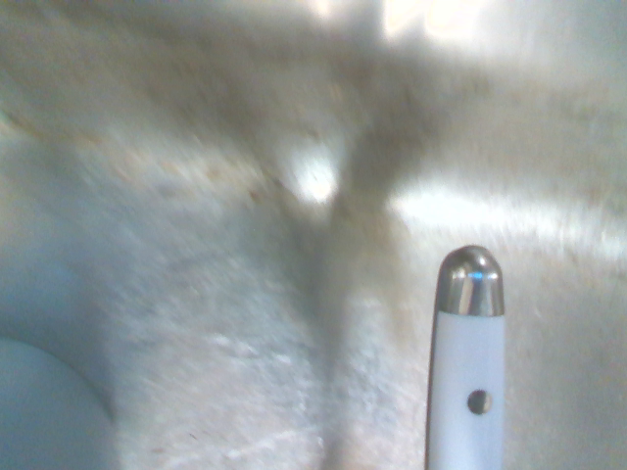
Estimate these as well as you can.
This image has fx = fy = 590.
Prompt: Tell me how far into the scene the spot at pixel x=398, y=350 sits, measured from the camera. (in centimeters) Round it. Return JSON.
Response: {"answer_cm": 16}

Prompt: What is the depth value of the spot at pixel x=167, y=308 (centimeters)? Round it. Return JSON.
Response: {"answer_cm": 15}

Prompt: So is the spot at pixel x=211, y=344 further from the camera than 20 cm, would you say? Return JSON.
Response: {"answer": false}

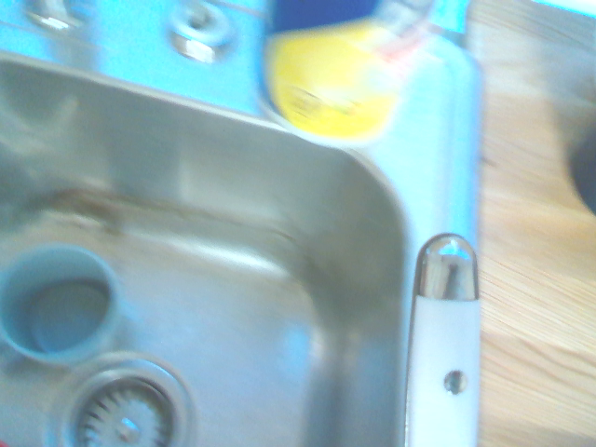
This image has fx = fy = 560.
Prompt: Tell me how far into the scene the spot at pixel x=181, y=227 sits, measured from the camera. (in centimeters) Round it. Return JSON.
Response: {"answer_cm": 47}

Prompt: What is the depth value of the spot at pixel x=203, y=298 (centimeters)? Round it. Return JSON.
Response: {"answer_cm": 46}

Prompt: So is the spot at pixel x=201, y=233 further from the camera than 60 cm, would you say? Return JSON.
Response: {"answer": false}

